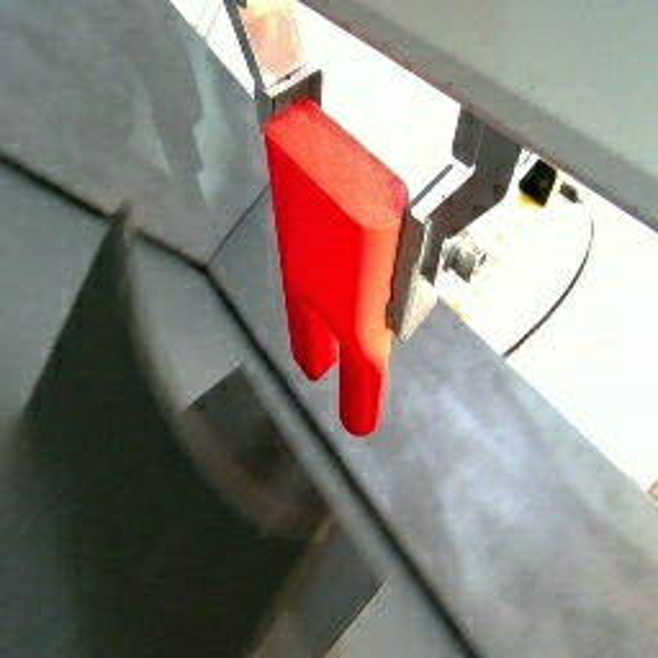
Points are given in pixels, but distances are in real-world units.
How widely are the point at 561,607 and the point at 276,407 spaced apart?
0.238m

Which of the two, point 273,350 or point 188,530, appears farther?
point 273,350

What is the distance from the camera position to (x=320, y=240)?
0.414 feet

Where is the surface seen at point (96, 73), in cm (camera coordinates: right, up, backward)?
(-19.9, 17.2, -35.2)

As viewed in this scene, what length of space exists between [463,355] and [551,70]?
36.2cm

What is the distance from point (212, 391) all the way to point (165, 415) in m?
0.113

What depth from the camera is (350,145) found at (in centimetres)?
12.0

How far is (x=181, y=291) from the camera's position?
372 millimetres

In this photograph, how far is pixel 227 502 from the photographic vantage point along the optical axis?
102 mm

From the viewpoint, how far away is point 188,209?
434 mm

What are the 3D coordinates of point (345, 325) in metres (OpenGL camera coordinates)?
(0.008, 0.002, -0.135)

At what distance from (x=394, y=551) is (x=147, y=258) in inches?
11.28

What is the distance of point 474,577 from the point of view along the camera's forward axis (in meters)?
0.289

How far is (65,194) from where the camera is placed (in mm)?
328

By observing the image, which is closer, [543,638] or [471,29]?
[471,29]

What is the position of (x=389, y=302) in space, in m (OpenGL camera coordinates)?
(0.021, 0.007, -0.126)

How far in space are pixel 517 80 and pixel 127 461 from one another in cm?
12.6

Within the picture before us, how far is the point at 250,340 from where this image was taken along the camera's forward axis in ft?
1.335

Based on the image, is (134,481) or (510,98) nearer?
(510,98)

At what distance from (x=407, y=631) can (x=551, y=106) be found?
238 millimetres

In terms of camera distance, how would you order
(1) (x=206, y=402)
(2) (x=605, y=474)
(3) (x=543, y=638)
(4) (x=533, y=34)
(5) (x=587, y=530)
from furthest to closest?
(2) (x=605, y=474) > (5) (x=587, y=530) > (3) (x=543, y=638) > (1) (x=206, y=402) > (4) (x=533, y=34)

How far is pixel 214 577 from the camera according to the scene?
101mm

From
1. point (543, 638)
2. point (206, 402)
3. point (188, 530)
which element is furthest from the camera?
point (543, 638)
